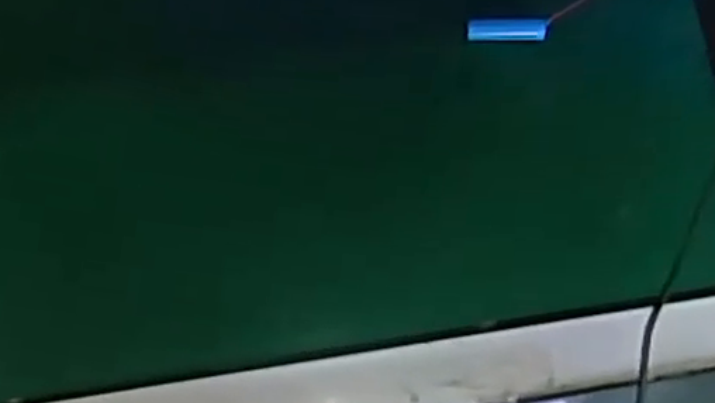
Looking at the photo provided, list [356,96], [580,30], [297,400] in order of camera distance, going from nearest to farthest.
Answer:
[297,400] < [580,30] < [356,96]

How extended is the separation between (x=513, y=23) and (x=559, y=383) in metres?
0.230

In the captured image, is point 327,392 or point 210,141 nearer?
point 327,392

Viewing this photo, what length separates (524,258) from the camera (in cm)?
62.0

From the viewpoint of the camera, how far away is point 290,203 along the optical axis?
0.680m

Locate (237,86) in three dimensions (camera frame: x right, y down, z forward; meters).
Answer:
(-0.091, -0.086, 0.665)

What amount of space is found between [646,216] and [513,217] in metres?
0.084

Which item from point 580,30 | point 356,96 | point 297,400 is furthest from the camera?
point 356,96

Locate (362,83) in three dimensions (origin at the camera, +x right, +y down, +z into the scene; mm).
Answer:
(3, -85, 650)

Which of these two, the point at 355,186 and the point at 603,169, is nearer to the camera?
the point at 603,169

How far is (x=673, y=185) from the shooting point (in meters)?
0.567

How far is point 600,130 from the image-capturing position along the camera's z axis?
1.938 feet

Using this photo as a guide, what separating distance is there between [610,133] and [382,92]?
156 millimetres

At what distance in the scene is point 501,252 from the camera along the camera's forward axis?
0.626 meters

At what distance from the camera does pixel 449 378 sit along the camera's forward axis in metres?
0.540

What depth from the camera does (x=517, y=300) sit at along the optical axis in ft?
2.040

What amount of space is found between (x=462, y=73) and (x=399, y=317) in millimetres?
179

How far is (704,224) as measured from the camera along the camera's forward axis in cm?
55.6

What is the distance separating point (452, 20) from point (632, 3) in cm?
11.4

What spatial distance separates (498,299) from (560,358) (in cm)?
8.4

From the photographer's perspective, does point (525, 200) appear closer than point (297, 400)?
No

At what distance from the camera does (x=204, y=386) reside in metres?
0.528

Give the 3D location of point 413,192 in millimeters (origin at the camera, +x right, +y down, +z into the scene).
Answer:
(38, -7, 650)
